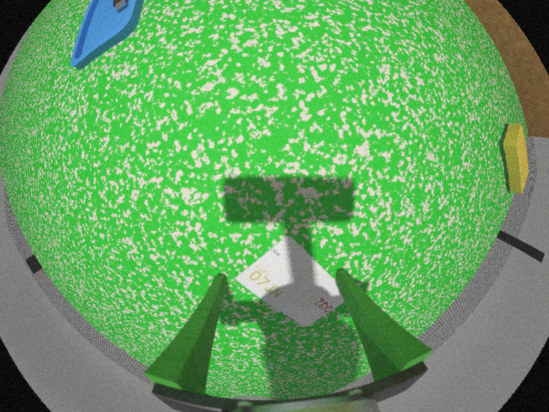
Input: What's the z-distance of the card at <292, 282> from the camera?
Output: 5.4 inches
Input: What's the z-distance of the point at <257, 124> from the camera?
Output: 4.3 inches
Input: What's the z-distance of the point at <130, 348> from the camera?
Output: 6.8 inches
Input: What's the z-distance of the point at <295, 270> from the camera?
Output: 5.3 inches
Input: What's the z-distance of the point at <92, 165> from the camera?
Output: 4.2 inches
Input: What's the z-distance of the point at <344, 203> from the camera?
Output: 4.8 inches
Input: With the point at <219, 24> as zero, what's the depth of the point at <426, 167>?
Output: 1.3 inches
